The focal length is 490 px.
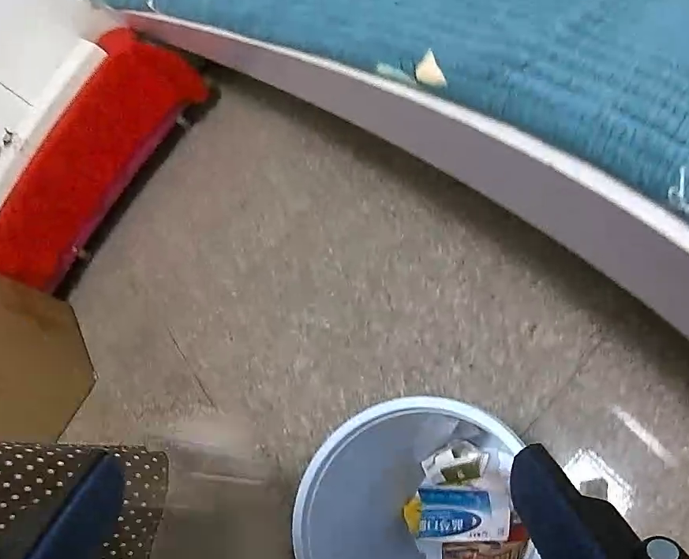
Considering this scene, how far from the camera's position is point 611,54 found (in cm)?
27.8

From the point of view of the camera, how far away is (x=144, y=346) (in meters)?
1.07

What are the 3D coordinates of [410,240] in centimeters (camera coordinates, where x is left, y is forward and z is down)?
(-11.3, 82.7, -6.7)

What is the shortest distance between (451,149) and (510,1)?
0.15 meters

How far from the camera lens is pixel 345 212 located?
0.92 metres

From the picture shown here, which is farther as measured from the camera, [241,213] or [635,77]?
[241,213]

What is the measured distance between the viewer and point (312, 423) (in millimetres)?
780

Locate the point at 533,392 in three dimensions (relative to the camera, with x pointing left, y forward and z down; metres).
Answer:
(-0.265, 0.631, 0.153)

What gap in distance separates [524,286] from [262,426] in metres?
0.50

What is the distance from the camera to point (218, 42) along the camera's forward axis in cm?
71.8

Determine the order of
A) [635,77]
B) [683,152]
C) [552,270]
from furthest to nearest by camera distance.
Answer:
[552,270] > [635,77] > [683,152]

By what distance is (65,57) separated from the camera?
1.25m

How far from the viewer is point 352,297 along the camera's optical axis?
33.11 inches

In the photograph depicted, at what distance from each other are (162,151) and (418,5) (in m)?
1.16

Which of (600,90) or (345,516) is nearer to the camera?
(600,90)

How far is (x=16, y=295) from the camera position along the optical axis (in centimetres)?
110.9

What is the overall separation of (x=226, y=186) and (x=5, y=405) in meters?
0.79

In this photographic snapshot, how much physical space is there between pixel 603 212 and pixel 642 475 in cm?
42.1

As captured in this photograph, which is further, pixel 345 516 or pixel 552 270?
pixel 552 270

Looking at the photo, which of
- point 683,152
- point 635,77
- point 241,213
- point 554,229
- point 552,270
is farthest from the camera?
point 241,213

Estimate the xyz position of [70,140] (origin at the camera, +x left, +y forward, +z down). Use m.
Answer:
(0.713, 1.103, -0.381)

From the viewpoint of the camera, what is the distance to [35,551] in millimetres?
62

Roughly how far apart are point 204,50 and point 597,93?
2.641ft
